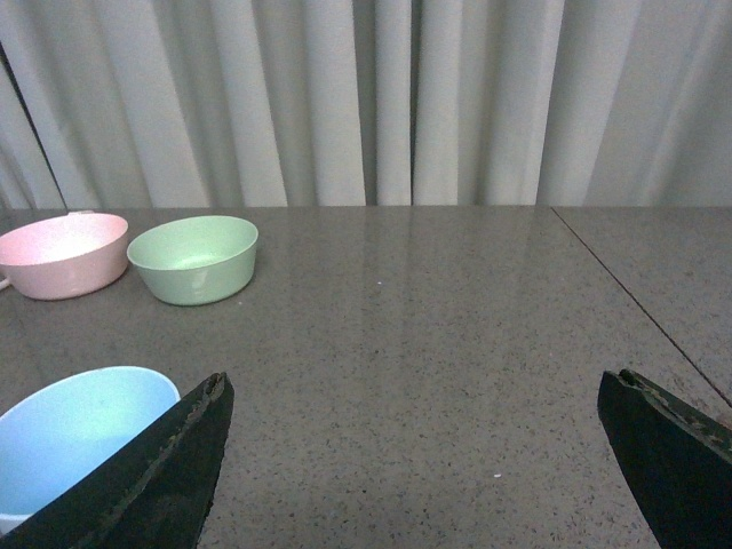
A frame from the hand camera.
**Question:** Which way must the camera pan, left or right, for the light-blue tapered plastic cup to arrive at the middle of the frame?
**Answer:** left

**Question:** For someone looking through this camera's viewfinder, is the green bowl @ (195, 271) on their left or right?
**Answer:** left

